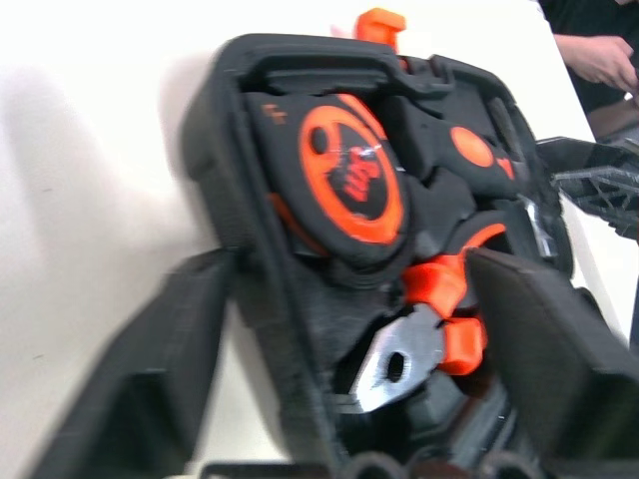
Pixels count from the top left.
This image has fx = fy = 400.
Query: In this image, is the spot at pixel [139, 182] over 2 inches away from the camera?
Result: yes
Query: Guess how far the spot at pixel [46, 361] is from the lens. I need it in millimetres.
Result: 88
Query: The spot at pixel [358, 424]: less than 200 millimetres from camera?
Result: yes
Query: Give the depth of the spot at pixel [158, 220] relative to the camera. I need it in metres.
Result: 0.113
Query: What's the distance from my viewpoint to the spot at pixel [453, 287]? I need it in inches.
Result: 5.5
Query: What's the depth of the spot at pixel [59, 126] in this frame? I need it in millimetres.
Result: 103
